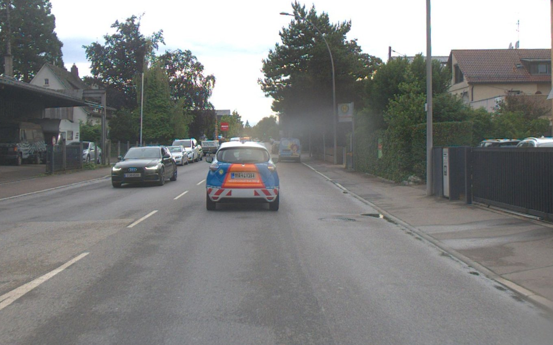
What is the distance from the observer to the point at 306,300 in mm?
6544

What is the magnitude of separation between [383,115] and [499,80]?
38372 mm

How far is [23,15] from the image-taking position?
66.4 meters

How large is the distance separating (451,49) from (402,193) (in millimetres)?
50414

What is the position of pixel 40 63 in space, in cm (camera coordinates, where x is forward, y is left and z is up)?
(6869, 2510, 1105)

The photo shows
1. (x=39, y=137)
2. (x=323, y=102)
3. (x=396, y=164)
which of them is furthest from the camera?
(x=323, y=102)

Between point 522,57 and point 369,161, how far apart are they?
4039 cm

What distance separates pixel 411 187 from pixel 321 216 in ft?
25.2

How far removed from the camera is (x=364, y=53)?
209ft

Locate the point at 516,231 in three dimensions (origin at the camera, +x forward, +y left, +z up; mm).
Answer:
(11091, -4007, -942)

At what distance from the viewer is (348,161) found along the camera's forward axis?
128 feet

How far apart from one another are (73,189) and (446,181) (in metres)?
13.2

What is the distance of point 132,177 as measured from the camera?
24417mm

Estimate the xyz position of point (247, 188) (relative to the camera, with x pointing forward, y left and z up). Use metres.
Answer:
(14.26, 0.63, -0.33)

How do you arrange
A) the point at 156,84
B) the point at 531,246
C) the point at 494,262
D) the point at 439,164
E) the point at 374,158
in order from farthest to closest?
the point at 156,84 > the point at 374,158 > the point at 439,164 > the point at 531,246 > the point at 494,262

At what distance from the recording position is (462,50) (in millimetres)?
65875

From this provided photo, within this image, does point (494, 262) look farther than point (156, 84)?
No

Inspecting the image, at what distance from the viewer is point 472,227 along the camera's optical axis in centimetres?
1201

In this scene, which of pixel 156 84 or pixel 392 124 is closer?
pixel 392 124

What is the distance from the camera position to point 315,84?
52.9 metres

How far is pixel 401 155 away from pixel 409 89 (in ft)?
7.69

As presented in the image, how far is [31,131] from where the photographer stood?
38562 millimetres

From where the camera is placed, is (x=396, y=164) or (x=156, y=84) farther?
(x=156, y=84)
